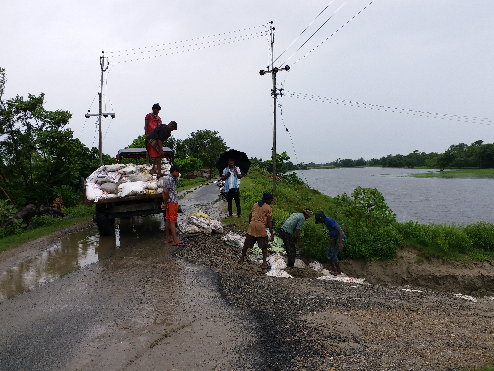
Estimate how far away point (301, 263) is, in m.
8.258
